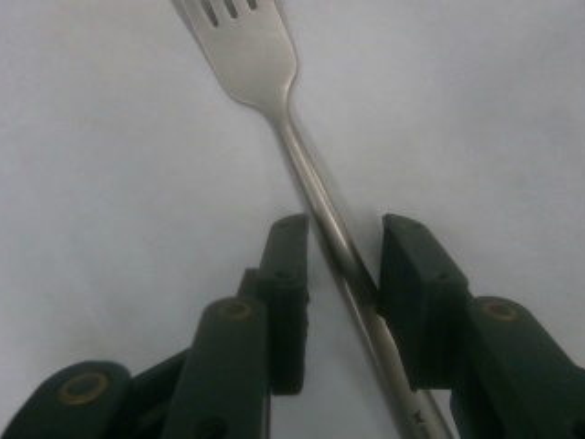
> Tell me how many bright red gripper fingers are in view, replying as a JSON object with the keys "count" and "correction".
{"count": 2, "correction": "The gripper fingers are dark, nearly black, not bright red."}
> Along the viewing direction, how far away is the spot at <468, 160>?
approximately 4.4 inches
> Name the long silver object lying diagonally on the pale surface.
a metal fork
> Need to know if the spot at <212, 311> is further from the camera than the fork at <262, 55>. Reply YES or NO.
NO
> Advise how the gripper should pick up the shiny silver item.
Line the fingers up with its slim handle and close them on either side, keeping clear of the surface beneath.
